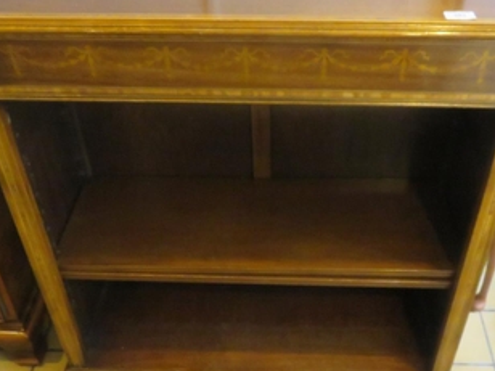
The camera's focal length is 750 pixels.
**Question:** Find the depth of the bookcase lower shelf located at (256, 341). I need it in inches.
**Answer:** Around 57.2 inches

